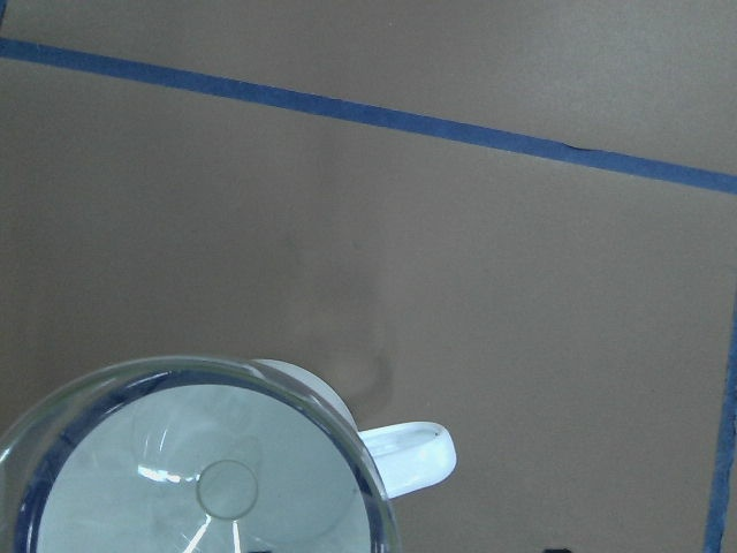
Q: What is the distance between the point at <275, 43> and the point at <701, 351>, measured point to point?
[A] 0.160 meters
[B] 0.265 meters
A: B
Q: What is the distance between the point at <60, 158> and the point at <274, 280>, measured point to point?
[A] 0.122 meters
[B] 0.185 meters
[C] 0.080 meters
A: A
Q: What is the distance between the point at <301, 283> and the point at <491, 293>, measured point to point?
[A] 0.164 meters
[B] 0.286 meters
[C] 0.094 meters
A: C
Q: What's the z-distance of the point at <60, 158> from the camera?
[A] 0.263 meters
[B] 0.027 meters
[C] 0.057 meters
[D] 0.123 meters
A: A
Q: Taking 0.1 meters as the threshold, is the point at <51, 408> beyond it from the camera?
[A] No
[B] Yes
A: B
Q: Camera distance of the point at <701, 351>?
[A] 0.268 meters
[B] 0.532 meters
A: A
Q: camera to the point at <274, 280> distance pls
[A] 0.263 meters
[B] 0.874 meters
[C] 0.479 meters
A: A
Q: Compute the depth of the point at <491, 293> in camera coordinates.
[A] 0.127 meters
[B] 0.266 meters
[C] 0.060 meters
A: B
